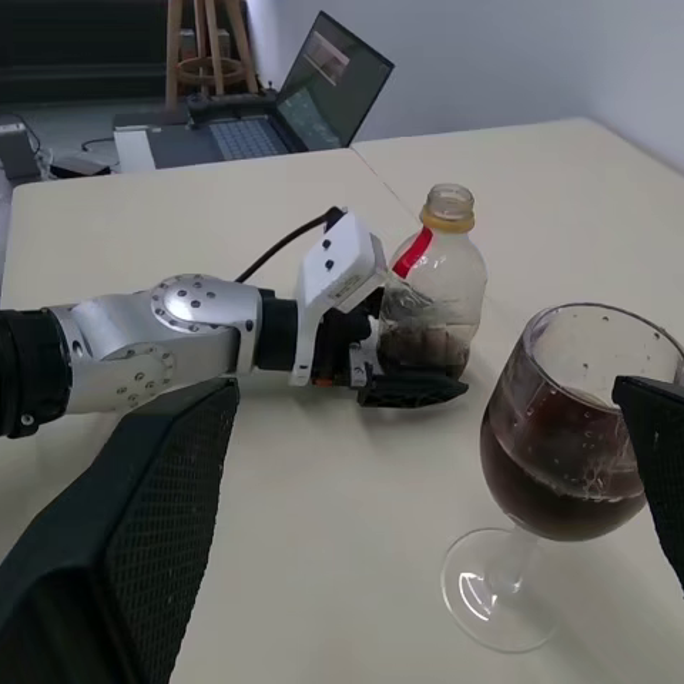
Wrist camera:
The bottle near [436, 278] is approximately 6.1 cm in width.
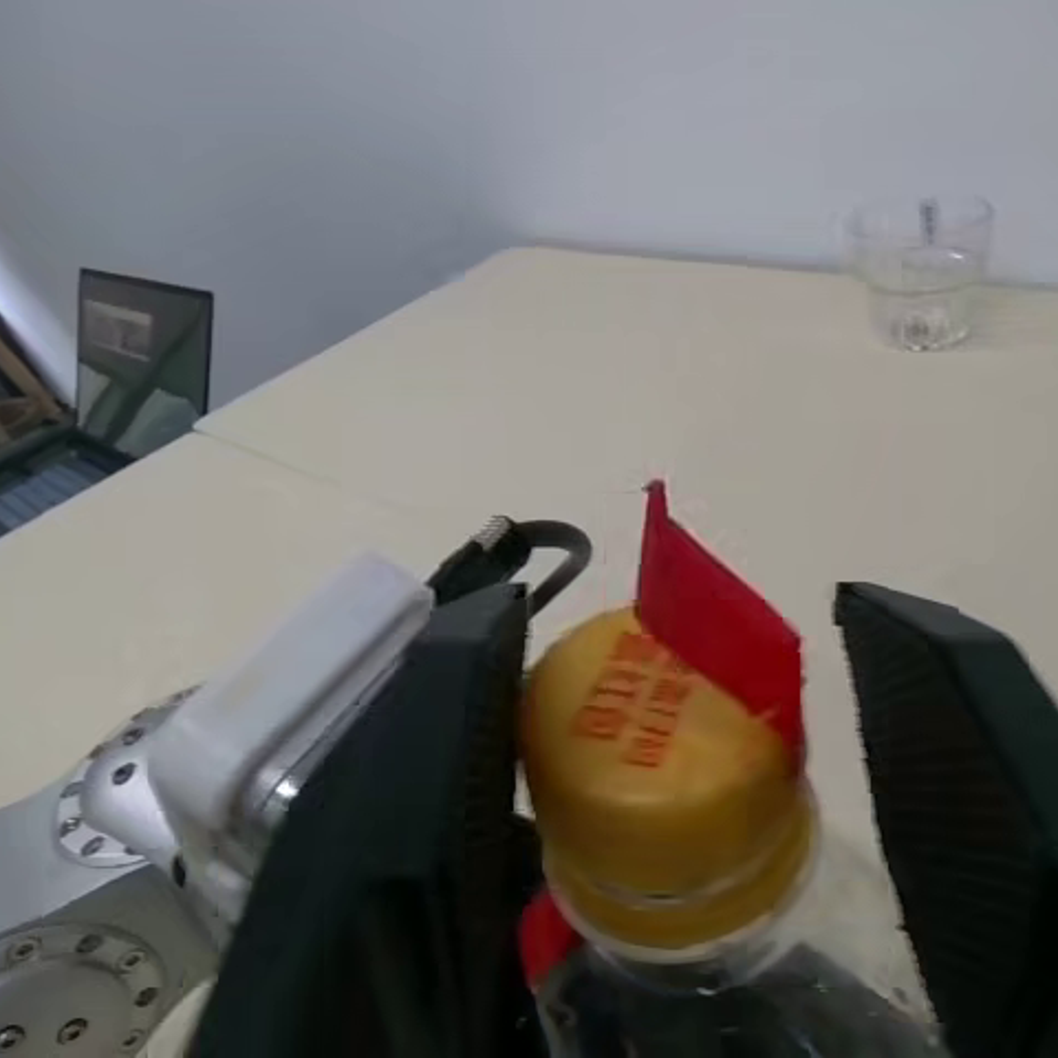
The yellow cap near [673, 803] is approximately 3.3 cm in width.
